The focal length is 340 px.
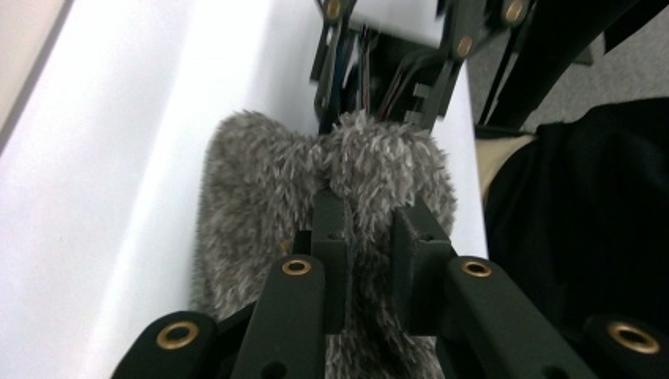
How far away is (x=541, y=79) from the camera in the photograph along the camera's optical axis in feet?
1.442

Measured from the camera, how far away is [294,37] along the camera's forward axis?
0.266 meters

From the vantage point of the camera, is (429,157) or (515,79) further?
(515,79)

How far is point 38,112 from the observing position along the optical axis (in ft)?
0.725

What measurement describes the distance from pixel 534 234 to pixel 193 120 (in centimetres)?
28.7

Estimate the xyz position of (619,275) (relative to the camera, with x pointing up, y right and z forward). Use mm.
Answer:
(-63, 209, 249)

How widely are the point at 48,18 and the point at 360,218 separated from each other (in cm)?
29.0

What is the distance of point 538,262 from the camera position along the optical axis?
0.281 m

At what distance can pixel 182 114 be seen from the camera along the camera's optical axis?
0.760 ft

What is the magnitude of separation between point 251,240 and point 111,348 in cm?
12.6

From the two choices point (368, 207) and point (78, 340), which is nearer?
point (368, 207)

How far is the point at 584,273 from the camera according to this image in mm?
266

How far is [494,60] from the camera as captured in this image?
46.79 inches

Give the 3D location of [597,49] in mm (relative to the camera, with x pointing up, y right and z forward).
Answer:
(510, 958, 1239)

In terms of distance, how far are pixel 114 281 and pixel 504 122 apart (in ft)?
1.767

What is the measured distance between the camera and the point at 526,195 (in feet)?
1.056

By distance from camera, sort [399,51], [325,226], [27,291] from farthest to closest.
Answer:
[27,291]
[399,51]
[325,226]

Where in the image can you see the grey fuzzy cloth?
(261, 206)
